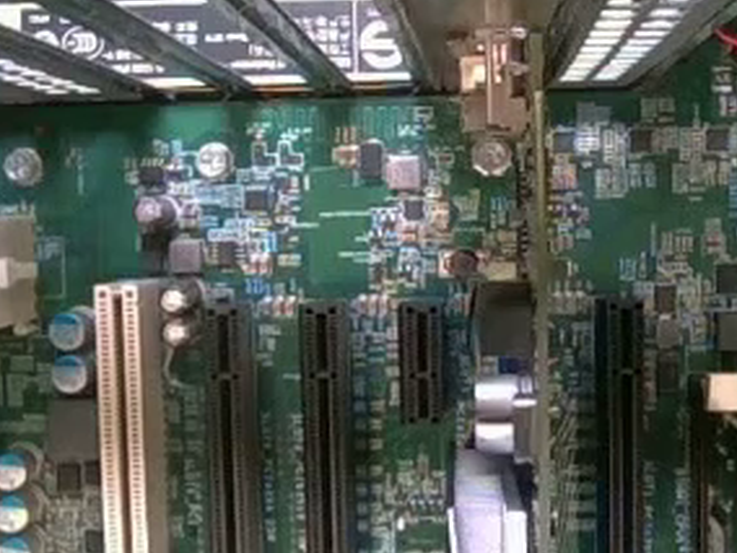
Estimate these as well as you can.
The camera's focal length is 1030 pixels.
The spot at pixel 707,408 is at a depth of 19.4 centimetres.
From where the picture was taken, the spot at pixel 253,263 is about 21.8 centimetres away.
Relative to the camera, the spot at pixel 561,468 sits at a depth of 21.3 centimetres.
